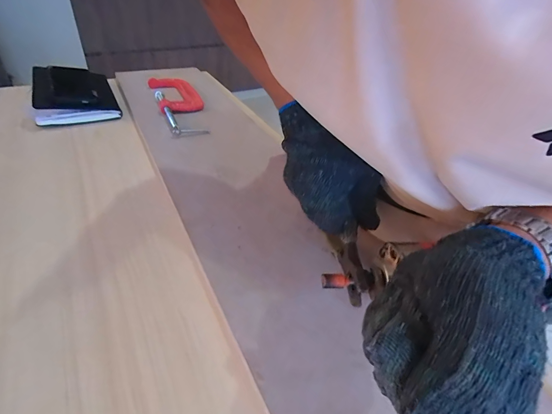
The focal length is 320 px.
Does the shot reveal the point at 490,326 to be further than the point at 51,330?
No

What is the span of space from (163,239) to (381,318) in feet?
0.859

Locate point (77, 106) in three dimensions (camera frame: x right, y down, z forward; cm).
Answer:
(-36.7, -18.7, 55.1)

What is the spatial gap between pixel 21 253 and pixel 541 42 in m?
0.457

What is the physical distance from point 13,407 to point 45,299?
93mm

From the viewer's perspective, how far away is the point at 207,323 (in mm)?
303

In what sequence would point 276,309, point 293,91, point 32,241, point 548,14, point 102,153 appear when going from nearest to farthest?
point 548,14, point 293,91, point 276,309, point 32,241, point 102,153

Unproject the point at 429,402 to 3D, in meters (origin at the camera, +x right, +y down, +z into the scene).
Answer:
(0.067, 0.085, 0.151)

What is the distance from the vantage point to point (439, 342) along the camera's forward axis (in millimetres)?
163

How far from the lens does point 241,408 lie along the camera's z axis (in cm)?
25.9

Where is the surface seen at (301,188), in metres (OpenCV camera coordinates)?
(0.023, -0.019, 0.300)

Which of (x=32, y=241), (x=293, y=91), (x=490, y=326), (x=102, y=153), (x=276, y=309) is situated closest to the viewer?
(x=490, y=326)

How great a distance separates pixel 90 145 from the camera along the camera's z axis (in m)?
0.521

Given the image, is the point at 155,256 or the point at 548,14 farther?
the point at 155,256

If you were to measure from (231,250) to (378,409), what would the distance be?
0.196 meters

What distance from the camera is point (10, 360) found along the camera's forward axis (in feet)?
0.853

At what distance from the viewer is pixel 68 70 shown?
0.625 metres

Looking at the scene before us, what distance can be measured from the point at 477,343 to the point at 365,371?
146 mm

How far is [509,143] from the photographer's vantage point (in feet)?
0.539

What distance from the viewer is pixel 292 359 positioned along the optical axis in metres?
0.285

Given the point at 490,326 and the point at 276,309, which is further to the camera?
the point at 276,309

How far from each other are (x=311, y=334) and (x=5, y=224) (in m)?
0.379

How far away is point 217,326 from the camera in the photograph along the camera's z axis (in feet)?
0.989
